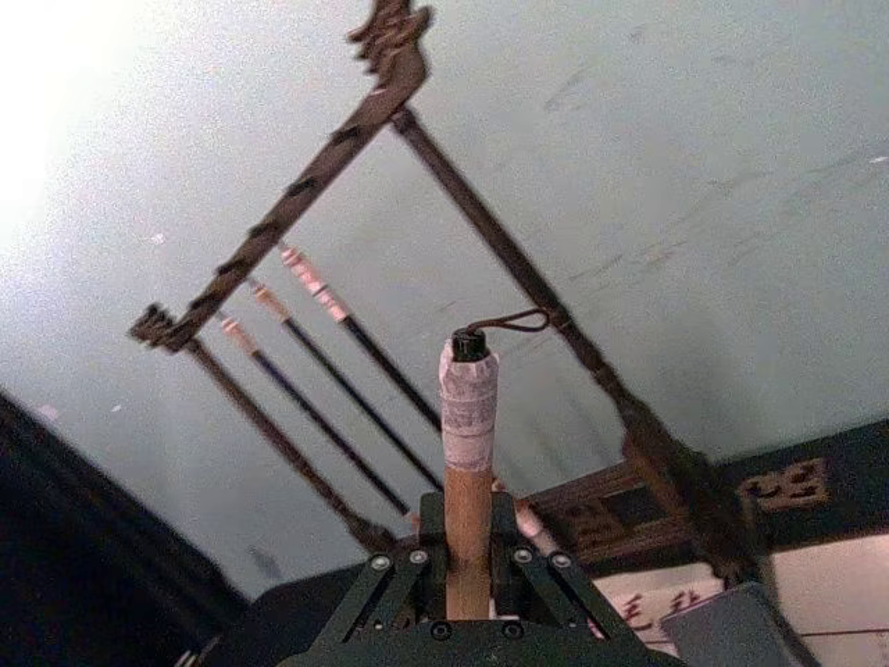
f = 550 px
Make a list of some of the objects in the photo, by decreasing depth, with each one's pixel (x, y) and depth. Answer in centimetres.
1. black calligraphy brush: [231, 327]; 35.9 cm
2. black calligraphy brush: [261, 292]; 33.7 cm
3. gray rectangular object: [738, 627]; 23.7 cm

